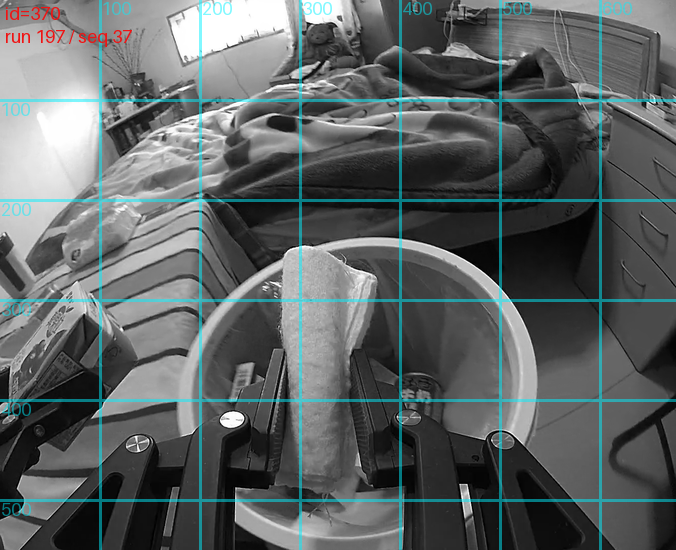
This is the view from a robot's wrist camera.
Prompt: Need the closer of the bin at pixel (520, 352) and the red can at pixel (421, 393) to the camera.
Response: the bin

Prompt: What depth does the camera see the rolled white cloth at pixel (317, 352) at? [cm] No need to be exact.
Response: roughly 11 cm

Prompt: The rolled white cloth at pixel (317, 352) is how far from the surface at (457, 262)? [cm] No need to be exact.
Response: roughly 16 cm

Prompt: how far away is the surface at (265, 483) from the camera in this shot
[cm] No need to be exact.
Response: roughly 6 cm

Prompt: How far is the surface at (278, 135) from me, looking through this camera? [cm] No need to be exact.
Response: roughly 67 cm

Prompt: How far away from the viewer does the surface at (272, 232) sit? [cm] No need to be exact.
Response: roughly 53 cm

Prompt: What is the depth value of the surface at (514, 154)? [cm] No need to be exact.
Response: roughly 52 cm

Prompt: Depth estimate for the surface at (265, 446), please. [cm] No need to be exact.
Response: roughly 7 cm

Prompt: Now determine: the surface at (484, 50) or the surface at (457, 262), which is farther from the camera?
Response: the surface at (484, 50)

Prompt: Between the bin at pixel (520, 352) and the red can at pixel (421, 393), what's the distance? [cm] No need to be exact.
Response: roughly 11 cm

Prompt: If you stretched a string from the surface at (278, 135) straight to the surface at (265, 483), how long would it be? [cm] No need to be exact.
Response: roughly 72 cm

